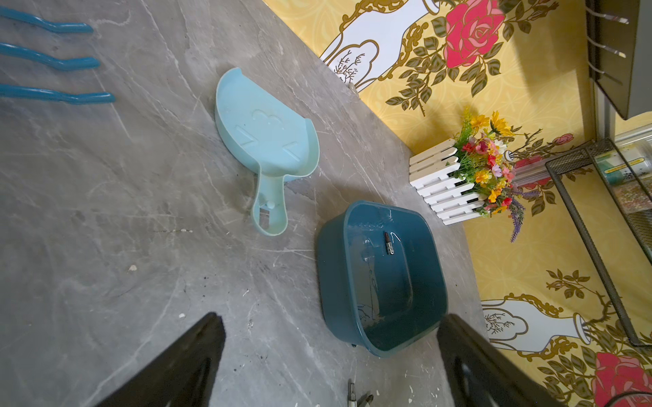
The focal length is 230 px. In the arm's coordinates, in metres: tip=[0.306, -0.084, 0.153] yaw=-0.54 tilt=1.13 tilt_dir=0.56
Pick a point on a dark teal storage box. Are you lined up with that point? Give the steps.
Dark teal storage box: pixel (383, 293)
Going straight down, the gripper lands at: (205, 323)
Offset right in the picture ≈ 0.267 m
Offset up in the picture ≈ 0.039 m
Picture right, in the arm's axes = (cos(yaw), sin(yaw)) = (cos(-0.54), sin(-0.54)) = (0.858, -0.514)
Picture up, in the arm's axes = (-sin(yaw), cos(yaw)) = (0.514, 0.858)
Move = offset right × picture right + offset up × picture up = 0.267 × (0.858, -0.514) + 0.039 × (0.514, 0.858) = (0.249, -0.104) m
New position = tip + move = (0.306, -0.084) + (0.249, -0.104) = (0.555, -0.188) m
Length of the move = √(0.249² + (-0.104)²) = 0.270 m
Lined up (within 0.02 m)? 0.270 ≥ 0.02, so no
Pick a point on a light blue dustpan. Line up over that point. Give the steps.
Light blue dustpan: pixel (268, 136)
Going straight down, the gripper lands at: (205, 323)
Offset right in the picture ≈ 0.032 m
Offset up in the picture ≈ 0.207 m
Picture right, in the arm's axes = (cos(yaw), sin(yaw)) = (cos(-0.54), sin(-0.54)) = (0.858, -0.514)
Picture up, in the arm's axes = (-sin(yaw), cos(yaw)) = (0.514, 0.858)
Move = offset right × picture right + offset up × picture up = 0.032 × (0.858, -0.514) + 0.207 × (0.514, 0.858) = (0.134, 0.161) m
New position = tip + move = (0.306, -0.084) + (0.134, 0.161) = (0.440, 0.077) m
Length of the move = √(0.134² + 0.161²) = 0.209 m
Lined up before moving (within 0.02 m)? 0.209 ≥ 0.02, so no
